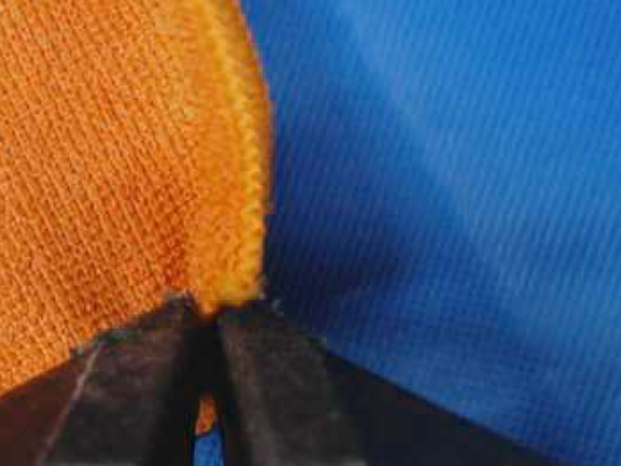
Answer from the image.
Question: If I'm looking through this camera, how far away is the spot at (82, 213)?
[A] 17.0 cm
[B] 7.8 cm
[C] 79.6 cm
[D] 36.7 cm
Answer: A

Question: So is the spot at (370, 161) further from the camera than 11 cm, would you say?
[A] No
[B] Yes
Answer: B

Question: Estimate the true distance between the spot at (527, 354) and the spot at (561, 215).
[A] 4.0 cm
[B] 1.0 cm
[C] 2.0 cm
Answer: C

Question: How far off is the spot at (591, 163) from whoever took this picture?
[A] 6.9 cm
[B] 16.6 cm
[C] 4.4 cm
[D] 10.7 cm
Answer: B

